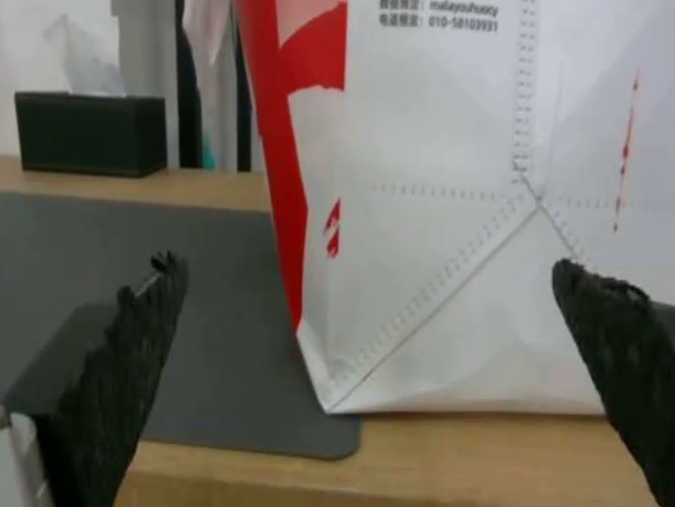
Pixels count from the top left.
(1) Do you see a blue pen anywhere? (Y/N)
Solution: N.
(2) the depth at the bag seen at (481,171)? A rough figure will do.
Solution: From the viewpoint of this photo, the bag seen at (481,171) is 9 inches away.
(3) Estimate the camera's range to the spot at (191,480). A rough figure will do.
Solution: The z-distance from the camera to the spot at (191,480) is 8 inches.
